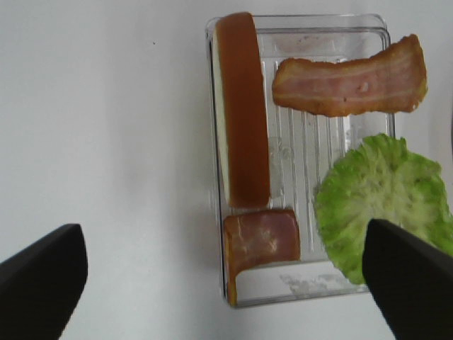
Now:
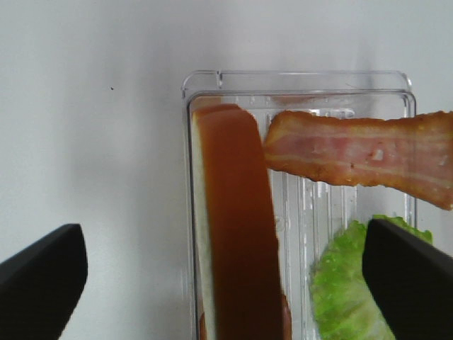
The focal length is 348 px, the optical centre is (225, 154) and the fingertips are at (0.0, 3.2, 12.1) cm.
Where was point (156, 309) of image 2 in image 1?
[189, 217]
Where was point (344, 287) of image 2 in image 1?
[343, 204]
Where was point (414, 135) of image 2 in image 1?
[389, 63]
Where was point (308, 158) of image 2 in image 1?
[309, 96]
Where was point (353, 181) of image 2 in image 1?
[346, 112]
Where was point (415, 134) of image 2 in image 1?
[389, 61]
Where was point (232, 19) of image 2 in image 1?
out of view
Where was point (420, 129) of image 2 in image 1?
[392, 56]
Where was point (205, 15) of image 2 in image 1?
out of view
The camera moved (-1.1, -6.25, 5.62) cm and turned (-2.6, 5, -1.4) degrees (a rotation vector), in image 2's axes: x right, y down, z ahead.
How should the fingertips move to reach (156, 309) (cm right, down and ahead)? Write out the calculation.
Match in image 1: (189, 217)
Lens distortion: small
With the camera's turn undone = (189, 217) rotated by (2.6, -5, 1.4) degrees = (157, 200)
Parallax in y = 200 - 309 = -109 px
Pixels from centre = 200 - 154 = 46 px
Depth = (focal length × move down - pixels from centre × move ahead) / parallax = (348 × (-6.25) - 46 × 5.62) / (-109) = (-2175 - 258.52) / (-109) = -2433.52 / (-109) = 22.3 cm
Right of the camera = (x - centre x) × depth / focal length = (156 - 225) × 22.3 / 348 = -4.4 cm
Down from the camera = (y - centre y) × depth / focal length = (309 - 154) × 22.3 / 348 = 9.9 cm
Offset = (right, down, depth) - fingertips = (-4.4, 9.9, 22.3) - (0.0, 3.2, 12.1) = (-4.4, 6.7, 10.2) cm
Would the fingertips close on that exact spot? no
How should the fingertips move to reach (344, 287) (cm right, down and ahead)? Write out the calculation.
Match in image 1: (343, 204)
Lens distortion: small
With the camera's turn undone = (343, 204) rotated by (2.6, -5, 1.4) degrees = (308, 189)
Parallax in y = 189 - 287 = -98 px
Pixels from centre = 189 - 154 = 35 px
Depth = (focal length × move down - pixels from centre × move ahead) / parallax = (348 × (-6.25) - 35 × 5.62) / (-98) = (-2175 - 196.7) / (-98) = -2371.7 / (-98) = 24.2 cm
Right of the camera = (x - centre x) × depth / focal length = (344 - 225) × 24.2 / 348 = 8.3 cm
Down from the camera = (y - centre y) × depth / focal length = (287 - 154) × 24.2 / 348 = 9.2 cm
Offset = (right, down, depth) - fingertips = (8.3, 9.2, 24.2) - (0.0, 3.2, 12.1) = (8.3, 6.0, 12.1) cm
Would the fingertips close on that exact spot? no
